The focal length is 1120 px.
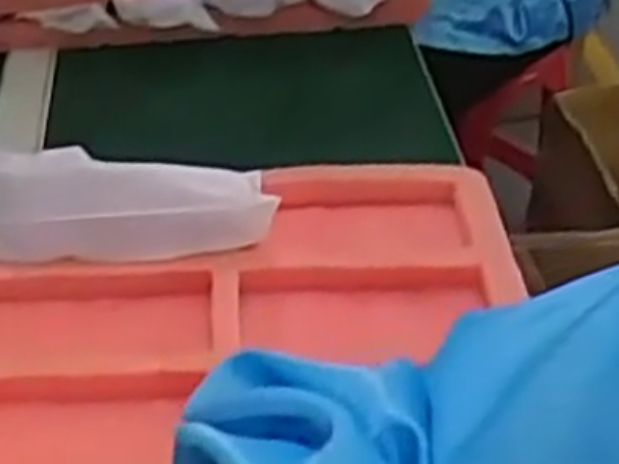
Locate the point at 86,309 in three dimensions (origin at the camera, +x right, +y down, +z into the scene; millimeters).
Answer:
(-128, 45, 636)

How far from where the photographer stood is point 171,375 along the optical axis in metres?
0.58

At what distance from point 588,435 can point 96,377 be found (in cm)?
31.0

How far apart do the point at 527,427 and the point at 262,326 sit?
1.015ft

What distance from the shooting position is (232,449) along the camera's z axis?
1.295ft

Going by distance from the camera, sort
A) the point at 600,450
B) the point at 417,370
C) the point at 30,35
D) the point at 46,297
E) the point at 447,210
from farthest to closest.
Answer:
the point at 30,35
the point at 447,210
the point at 46,297
the point at 417,370
the point at 600,450

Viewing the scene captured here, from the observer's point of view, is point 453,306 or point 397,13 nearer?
point 453,306

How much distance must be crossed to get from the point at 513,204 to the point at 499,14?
44.8 cm

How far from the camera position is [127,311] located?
0.64 meters

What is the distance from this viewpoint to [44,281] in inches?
25.17

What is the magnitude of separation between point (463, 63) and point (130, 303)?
83.6 centimetres

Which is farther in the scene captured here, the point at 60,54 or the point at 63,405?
the point at 60,54

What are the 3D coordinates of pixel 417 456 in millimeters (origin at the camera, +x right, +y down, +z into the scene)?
(36, 75, 386)

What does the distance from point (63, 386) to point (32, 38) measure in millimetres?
417

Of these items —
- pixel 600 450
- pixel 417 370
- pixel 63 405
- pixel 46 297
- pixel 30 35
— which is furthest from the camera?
pixel 30 35

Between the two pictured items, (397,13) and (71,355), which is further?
(397,13)

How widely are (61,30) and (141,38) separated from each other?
67 mm

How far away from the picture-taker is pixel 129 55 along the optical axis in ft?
3.06

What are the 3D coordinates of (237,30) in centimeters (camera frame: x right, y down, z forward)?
(-6.1, -17.0, 93.3)

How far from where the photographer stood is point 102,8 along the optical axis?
0.89 metres

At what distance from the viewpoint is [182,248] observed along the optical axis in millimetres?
644

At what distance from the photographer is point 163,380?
0.58 metres

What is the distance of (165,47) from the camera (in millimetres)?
934
